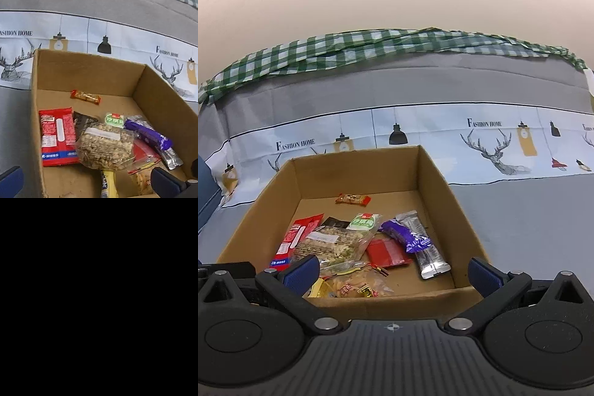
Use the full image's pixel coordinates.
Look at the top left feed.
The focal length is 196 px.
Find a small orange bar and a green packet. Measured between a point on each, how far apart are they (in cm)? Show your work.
Small orange bar: pixel (86, 97), depth ≈ 45.6 cm
Green packet: pixel (115, 120), depth ≈ 38.3 cm
Offset across the image ≈ 7.9 cm
Depth offset = 45.6 − 38.3 = 7.3 cm
Total distance = √(offset across the image² + depth offset²) = √(7.9² + 7.3²) = 10.8 cm
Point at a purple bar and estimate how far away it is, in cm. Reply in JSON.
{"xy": [149, 135], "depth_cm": 36.4}
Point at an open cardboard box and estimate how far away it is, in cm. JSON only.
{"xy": [180, 106], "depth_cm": 36.8}
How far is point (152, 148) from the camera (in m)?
0.36
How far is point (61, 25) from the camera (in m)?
0.59
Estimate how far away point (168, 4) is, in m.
0.68
